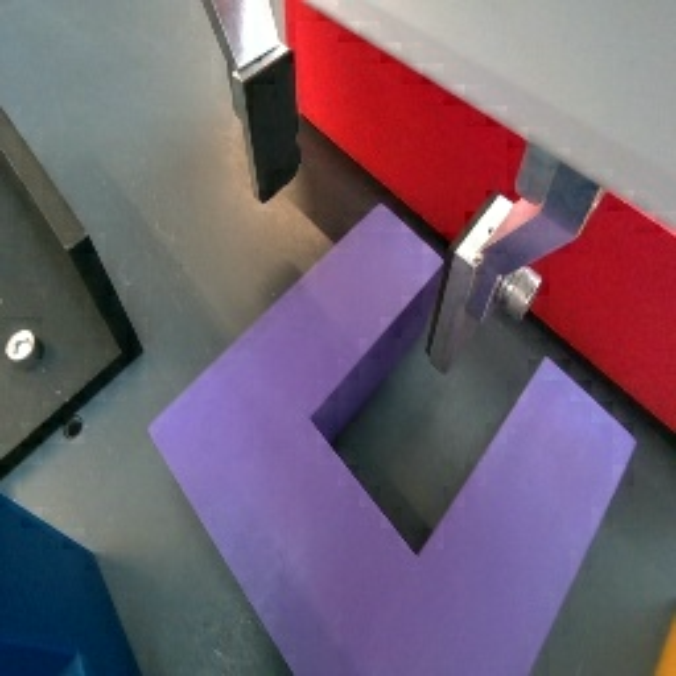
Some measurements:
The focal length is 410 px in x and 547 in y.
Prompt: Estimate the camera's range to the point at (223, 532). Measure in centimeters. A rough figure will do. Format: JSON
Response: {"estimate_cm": 10}

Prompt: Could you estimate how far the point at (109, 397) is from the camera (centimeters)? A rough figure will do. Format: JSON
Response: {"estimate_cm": 15}

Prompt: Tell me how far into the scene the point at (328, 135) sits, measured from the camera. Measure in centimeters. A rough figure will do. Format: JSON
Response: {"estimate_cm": 21}

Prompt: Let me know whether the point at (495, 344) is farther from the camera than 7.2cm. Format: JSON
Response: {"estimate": true}

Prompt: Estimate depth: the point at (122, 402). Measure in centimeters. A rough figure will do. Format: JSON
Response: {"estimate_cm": 15}

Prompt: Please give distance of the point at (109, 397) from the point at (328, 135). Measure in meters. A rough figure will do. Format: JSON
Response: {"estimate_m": 0.14}

